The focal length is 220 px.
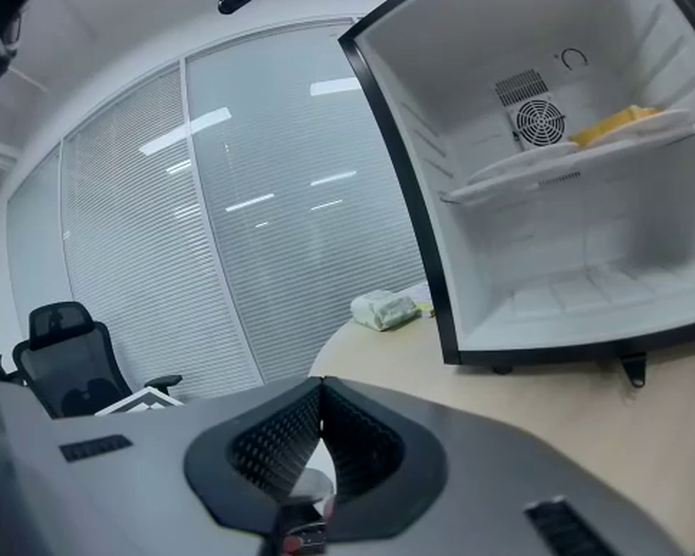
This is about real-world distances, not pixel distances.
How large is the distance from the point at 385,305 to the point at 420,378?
0.22 m

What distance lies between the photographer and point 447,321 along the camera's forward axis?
0.796 feet

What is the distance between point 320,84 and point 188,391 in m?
1.81

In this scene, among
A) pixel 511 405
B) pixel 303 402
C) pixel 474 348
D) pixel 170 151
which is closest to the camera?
pixel 303 402

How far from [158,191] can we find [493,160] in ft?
4.35

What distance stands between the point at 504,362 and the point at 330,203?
35.88 inches

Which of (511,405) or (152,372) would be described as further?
(152,372)

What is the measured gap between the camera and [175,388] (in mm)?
898

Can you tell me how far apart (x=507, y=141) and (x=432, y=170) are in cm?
20.3

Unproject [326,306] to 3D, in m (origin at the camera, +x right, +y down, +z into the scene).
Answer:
(-0.096, 0.134, 0.994)

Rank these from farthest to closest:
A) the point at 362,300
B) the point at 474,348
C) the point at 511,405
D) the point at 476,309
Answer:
1. the point at 362,300
2. the point at 476,309
3. the point at 474,348
4. the point at 511,405

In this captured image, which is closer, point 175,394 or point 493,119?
point 493,119

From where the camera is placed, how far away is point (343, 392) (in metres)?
0.09

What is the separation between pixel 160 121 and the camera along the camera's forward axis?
77.6cm

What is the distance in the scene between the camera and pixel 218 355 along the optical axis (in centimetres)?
93.4

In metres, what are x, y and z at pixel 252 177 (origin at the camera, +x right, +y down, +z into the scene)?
(-0.444, -0.476, 0.903)

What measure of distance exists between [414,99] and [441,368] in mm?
407

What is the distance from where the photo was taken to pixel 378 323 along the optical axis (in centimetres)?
48.8

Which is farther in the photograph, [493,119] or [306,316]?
[306,316]

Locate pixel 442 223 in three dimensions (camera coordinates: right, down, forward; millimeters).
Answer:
(107, -60, 229)

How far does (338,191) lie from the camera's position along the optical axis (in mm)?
968

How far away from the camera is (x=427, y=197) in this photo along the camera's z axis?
0.725 ft

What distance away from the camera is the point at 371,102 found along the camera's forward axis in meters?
0.22
